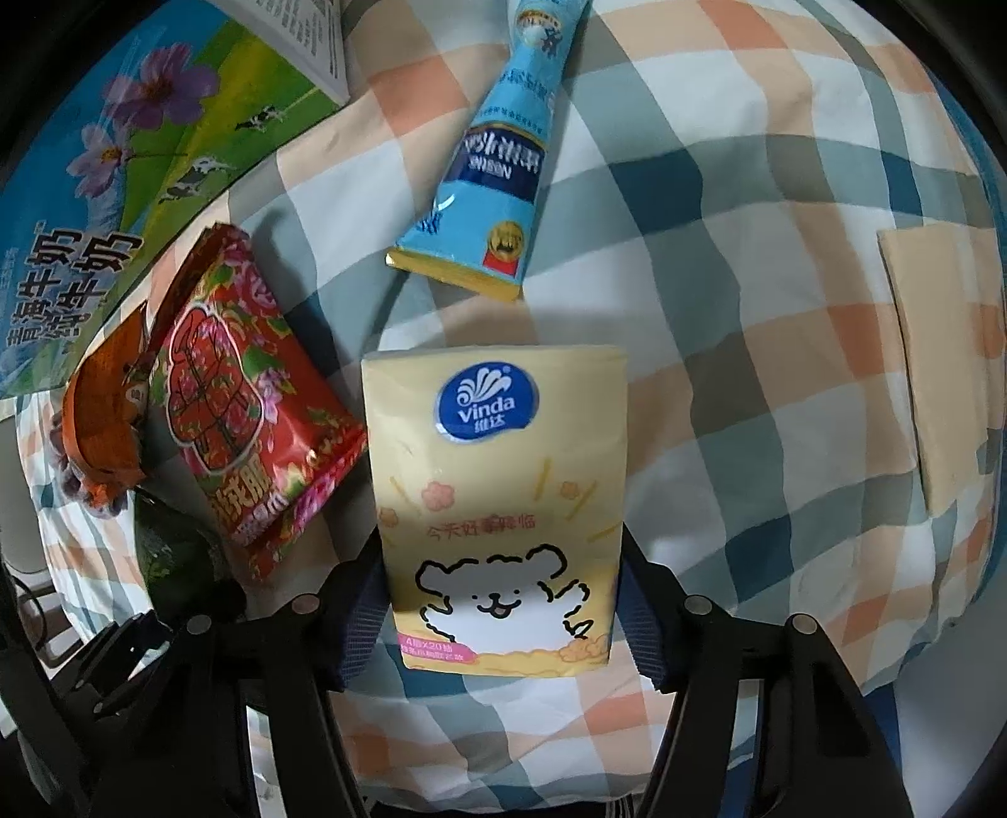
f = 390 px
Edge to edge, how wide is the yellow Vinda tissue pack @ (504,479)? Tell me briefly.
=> Looks like 5.8 centimeters.
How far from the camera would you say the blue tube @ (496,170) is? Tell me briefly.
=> About 8.1 centimeters.
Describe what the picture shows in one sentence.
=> A two-fingered gripper holds a pale yellow tissue pack above a checked cloth, with a blue tube, a red floral packet, other small packets and a carton with cows on it around it.
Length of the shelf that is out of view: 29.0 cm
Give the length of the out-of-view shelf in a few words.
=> 29.0 cm
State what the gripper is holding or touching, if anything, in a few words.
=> A yellow Vinda tissue pack
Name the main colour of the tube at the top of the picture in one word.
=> Blue
